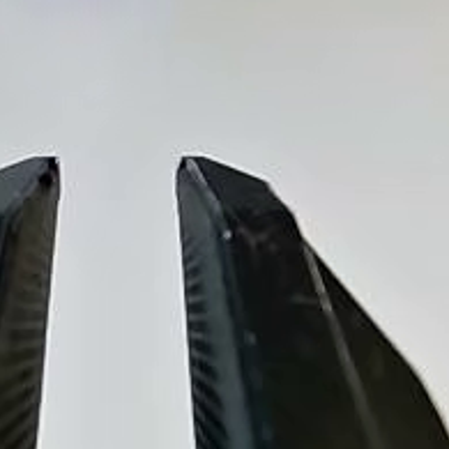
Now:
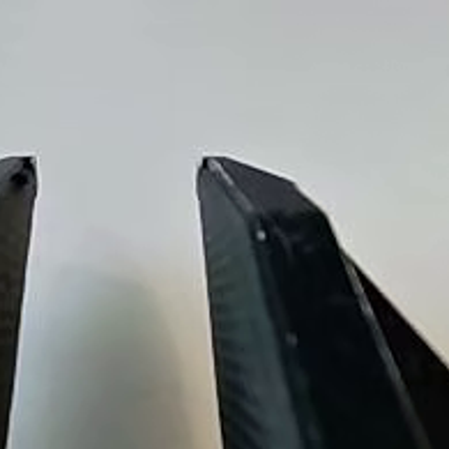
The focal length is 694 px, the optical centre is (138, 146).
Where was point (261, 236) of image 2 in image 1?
on the gripper
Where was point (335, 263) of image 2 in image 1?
on the gripper
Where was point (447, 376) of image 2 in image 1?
on the gripper
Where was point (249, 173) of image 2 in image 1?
on the gripper
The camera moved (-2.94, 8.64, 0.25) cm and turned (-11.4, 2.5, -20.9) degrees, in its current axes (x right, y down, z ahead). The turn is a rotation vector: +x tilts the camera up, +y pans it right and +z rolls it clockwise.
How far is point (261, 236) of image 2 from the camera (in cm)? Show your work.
Same point in image 1: it moves with the camera, so can't triangulate
Estimated depth ≈ 7.1 cm
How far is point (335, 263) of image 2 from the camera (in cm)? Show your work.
Same point in image 1: it moves with the camera, so can't triangulate
Estimated depth ≈ 6.8 cm
